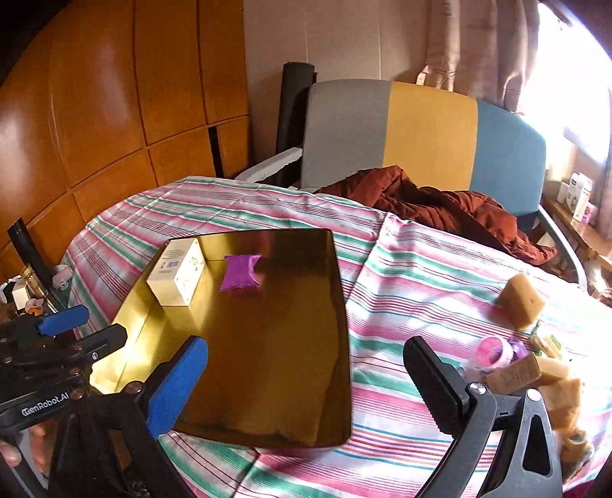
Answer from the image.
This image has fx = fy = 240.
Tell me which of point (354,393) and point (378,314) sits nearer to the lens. point (354,393)
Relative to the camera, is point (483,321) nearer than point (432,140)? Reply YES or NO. YES
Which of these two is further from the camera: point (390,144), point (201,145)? point (201,145)
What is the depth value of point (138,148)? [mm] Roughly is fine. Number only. 702
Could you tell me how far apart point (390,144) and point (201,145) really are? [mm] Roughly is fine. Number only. 916
